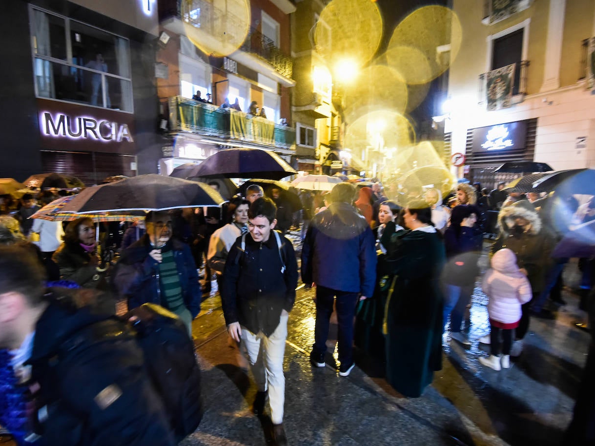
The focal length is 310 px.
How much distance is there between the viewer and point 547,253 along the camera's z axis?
3905 mm

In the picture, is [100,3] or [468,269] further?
[100,3]

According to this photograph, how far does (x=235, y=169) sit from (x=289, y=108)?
17.7 meters

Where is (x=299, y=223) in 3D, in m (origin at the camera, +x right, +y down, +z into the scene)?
(0.08, 0.03, 12.62)

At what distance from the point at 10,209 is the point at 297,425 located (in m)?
5.93

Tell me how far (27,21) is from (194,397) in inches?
488

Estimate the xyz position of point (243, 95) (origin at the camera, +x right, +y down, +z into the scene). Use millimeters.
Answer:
(-3005, -7138, 17031)

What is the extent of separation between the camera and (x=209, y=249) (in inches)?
168

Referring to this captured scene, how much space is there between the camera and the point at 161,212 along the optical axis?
9.34ft

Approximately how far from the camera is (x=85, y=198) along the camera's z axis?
8.57 feet

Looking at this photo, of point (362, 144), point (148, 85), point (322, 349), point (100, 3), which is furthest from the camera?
point (362, 144)

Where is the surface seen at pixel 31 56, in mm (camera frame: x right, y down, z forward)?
(-7820, -4911, 8878)

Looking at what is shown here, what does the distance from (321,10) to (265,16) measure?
6.50 m

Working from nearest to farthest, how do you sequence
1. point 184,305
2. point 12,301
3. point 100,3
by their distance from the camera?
point 12,301 → point 184,305 → point 100,3

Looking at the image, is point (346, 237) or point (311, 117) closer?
point (346, 237)

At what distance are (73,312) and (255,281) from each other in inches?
62.9

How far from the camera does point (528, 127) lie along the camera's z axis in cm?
1381

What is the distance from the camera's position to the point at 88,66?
10.6m

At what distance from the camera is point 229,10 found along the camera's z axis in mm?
15055

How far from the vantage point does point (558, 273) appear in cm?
493

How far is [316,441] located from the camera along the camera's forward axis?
2660 millimetres

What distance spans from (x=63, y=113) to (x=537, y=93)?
18.1m

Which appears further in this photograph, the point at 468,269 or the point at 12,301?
the point at 468,269
